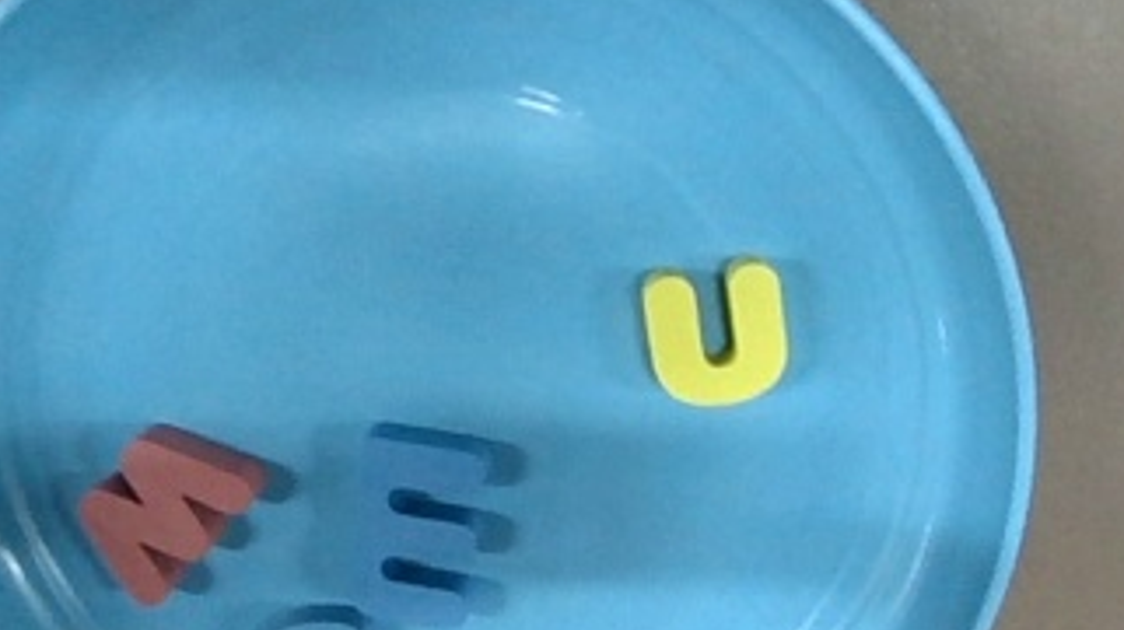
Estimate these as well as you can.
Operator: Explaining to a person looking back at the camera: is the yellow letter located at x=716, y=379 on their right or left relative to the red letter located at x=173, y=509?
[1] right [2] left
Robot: 2
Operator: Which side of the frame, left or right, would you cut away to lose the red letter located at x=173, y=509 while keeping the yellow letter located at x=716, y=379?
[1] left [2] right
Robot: 1
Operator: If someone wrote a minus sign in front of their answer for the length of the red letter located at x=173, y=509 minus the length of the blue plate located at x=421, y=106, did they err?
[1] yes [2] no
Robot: 2
